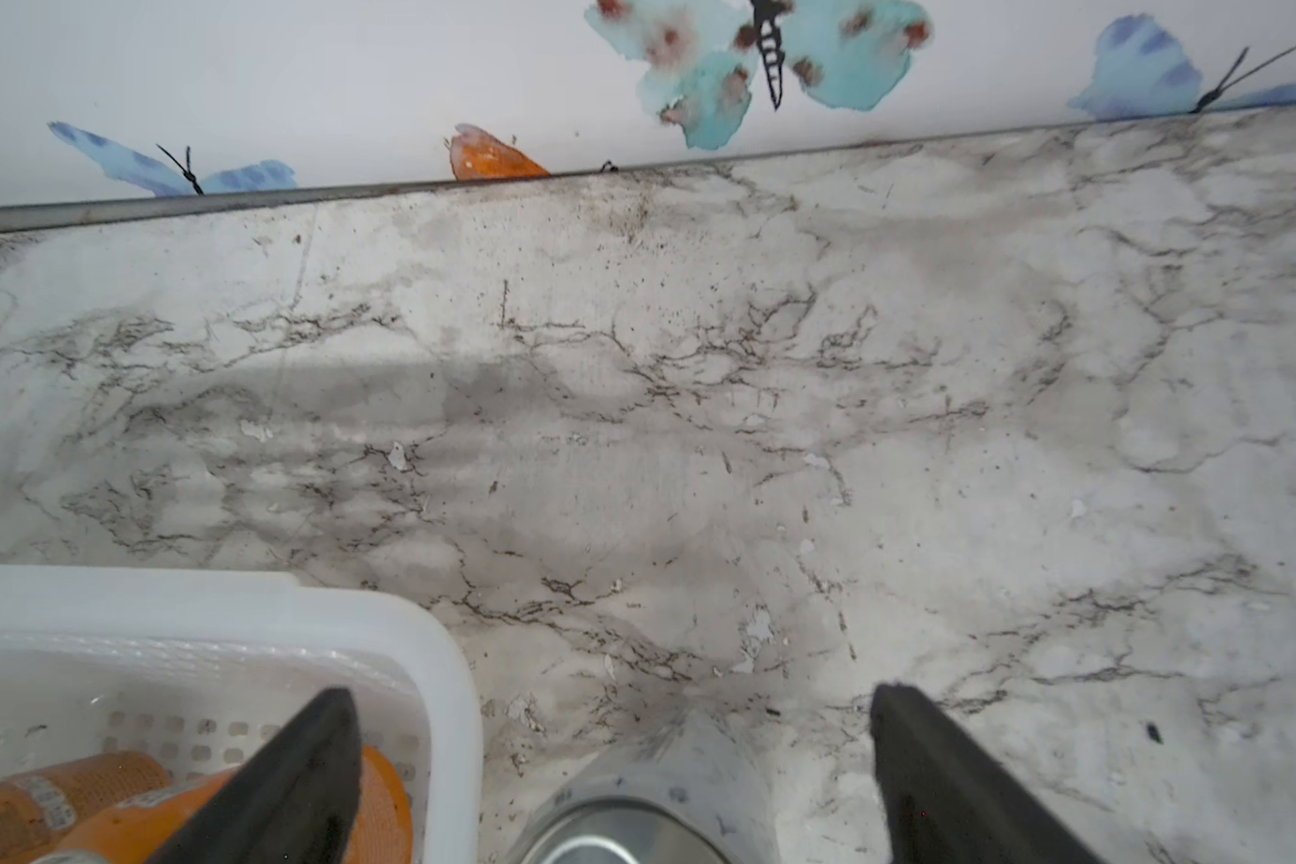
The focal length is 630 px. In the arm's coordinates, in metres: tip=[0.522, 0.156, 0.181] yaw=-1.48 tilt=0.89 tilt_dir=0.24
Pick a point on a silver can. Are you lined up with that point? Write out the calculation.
Silver can: at (641, 854)
Going straight down, the gripper lands at: (679, 695)
Offset right in the image ≈ 0.003 m
Offset up in the image ≈ -0.019 m
Image right, in the arm's axes = (cos(yaw), sin(yaw)) = (cos(-1.48), sin(-1.48)) = (0.091, -0.996)
Image up, in the arm's axes = (-sin(yaw), cos(yaw)) = (0.996, 0.091)
Move = offset right * image right + offset up * image up = 0.003 * (0.091, -0.996) + (-0.019) * (0.996, 0.091) = (-0.019, -0.005) m
New position = tip + move = (0.522, 0.156) + (-0.019, -0.005) = (0.503, 0.151) m
Length of the move = sqrt((-0.019)^2 + (-0.005)^2) = 0.01965 m
Lined up (within 0.02 m)? 0.01965 < 0.02, so yes
